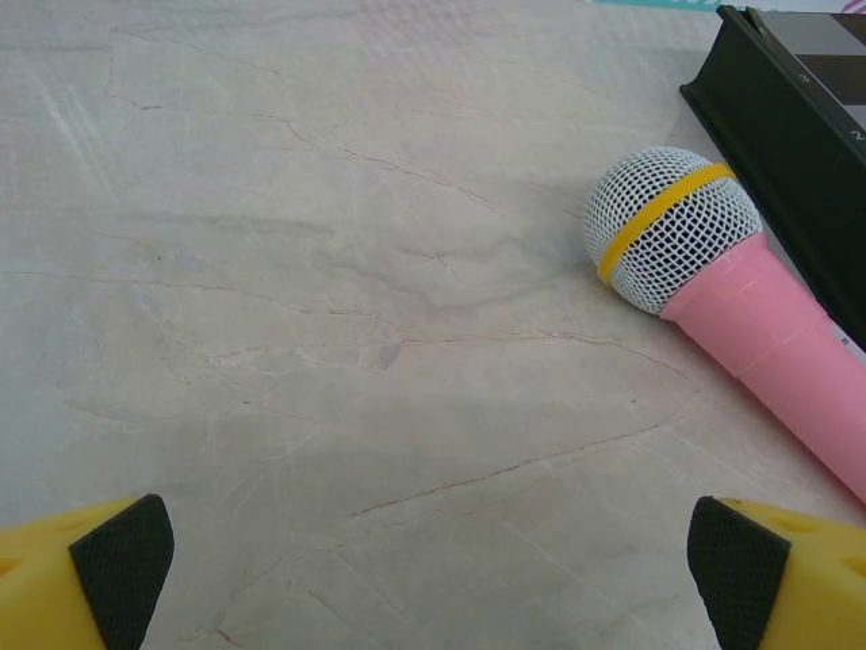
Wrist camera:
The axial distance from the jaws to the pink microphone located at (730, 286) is 76 mm.
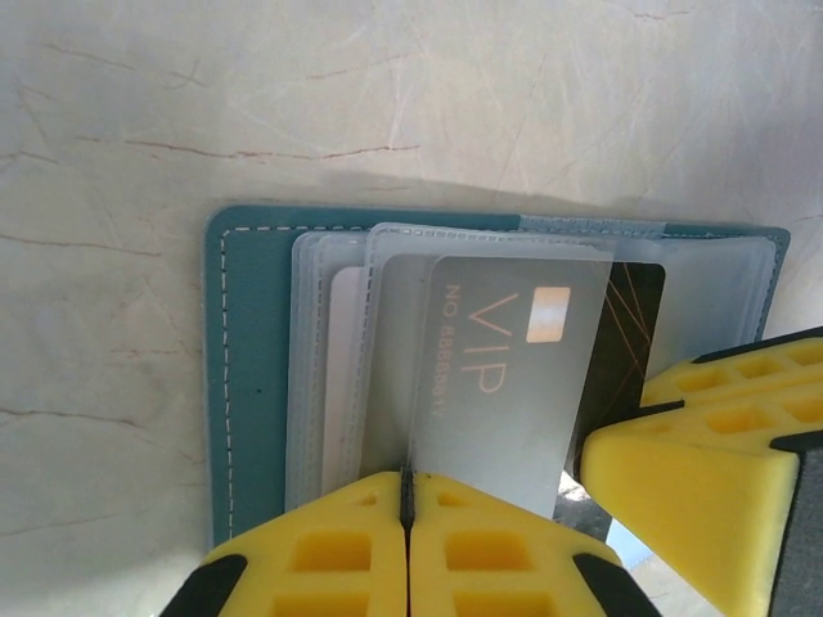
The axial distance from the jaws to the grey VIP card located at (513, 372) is 12 mm.
